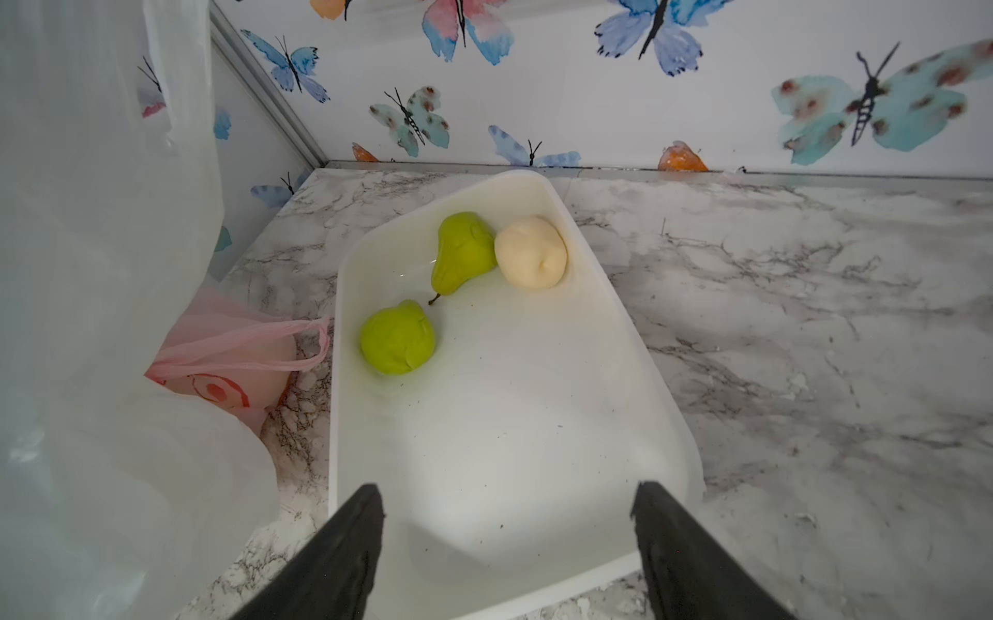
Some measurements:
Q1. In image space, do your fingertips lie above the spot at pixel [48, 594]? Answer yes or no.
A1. Yes.

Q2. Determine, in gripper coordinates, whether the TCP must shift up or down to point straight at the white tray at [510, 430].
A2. Down.

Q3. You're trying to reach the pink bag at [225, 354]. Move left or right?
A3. Left.

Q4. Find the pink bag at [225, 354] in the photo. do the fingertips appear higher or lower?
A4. Lower.

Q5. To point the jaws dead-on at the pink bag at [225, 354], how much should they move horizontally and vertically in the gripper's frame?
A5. Left 0.262 meters, down 0.095 meters.

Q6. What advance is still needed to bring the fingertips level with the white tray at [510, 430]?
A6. 0.171 meters.

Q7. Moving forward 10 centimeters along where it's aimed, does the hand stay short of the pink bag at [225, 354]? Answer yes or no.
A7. Yes.

